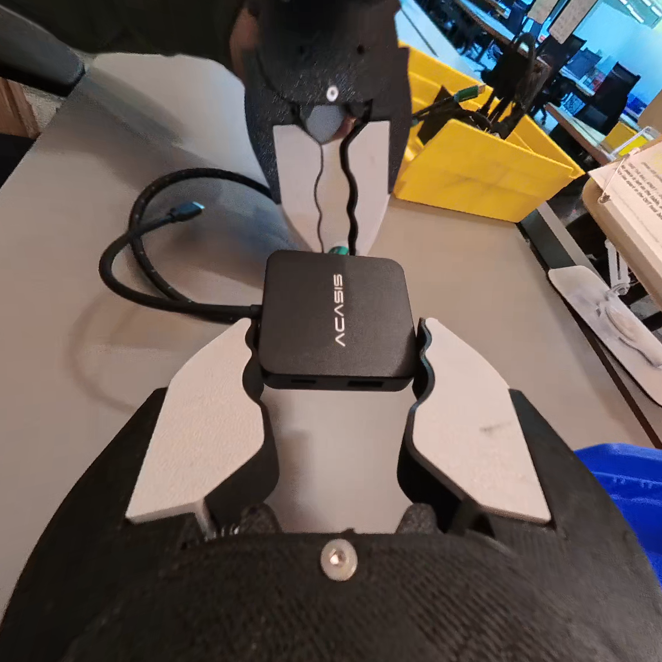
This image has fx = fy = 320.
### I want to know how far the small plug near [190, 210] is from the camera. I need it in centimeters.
23.0 cm

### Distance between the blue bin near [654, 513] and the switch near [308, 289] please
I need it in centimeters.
31.5 cm

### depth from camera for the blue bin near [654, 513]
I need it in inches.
9.0 in

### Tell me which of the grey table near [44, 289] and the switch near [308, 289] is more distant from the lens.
the grey table

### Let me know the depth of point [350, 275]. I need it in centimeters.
13.6 cm

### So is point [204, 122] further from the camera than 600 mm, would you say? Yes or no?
no

